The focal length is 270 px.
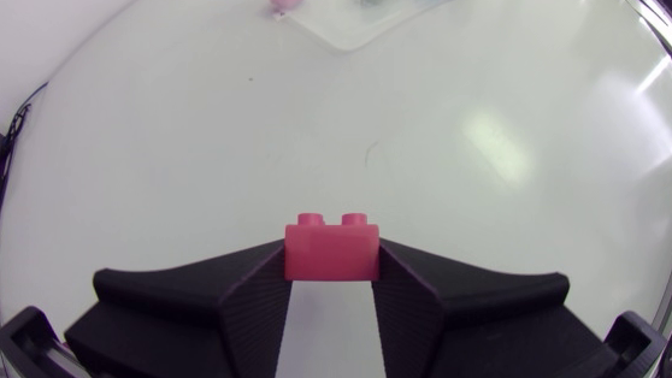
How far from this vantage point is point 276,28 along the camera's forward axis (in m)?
0.23

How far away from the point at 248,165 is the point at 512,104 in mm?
212

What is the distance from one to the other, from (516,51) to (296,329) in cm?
30.2

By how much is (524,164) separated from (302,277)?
172 millimetres

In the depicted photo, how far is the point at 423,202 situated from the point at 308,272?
9.8cm

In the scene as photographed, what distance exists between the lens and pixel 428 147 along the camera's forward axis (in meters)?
0.17

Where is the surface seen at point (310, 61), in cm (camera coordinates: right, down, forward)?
(-2.2, -10.6, 21.1)

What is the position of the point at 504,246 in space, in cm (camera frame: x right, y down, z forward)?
(10.6, 3.8, 14.7)

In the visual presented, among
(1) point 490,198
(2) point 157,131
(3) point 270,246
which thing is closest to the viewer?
(3) point 270,246

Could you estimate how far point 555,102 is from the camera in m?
0.18

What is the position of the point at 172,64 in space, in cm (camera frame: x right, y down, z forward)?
(-17.7, -13.2, 23.4)

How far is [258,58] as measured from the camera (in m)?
0.22

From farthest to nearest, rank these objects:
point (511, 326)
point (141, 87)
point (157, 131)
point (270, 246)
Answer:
point (141, 87) > point (157, 131) > point (270, 246) > point (511, 326)

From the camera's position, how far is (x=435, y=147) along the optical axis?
17.4 cm

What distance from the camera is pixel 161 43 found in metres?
0.25

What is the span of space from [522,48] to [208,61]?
319 mm

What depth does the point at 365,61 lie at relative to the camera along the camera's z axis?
8.10 inches

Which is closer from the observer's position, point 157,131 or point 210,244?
point 210,244

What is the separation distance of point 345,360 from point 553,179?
18.9 centimetres

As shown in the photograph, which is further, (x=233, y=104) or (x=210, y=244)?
(x=233, y=104)

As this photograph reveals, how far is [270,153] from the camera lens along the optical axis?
0.18 m

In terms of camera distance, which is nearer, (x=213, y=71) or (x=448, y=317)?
(x=448, y=317)

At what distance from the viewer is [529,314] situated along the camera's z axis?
0.04m
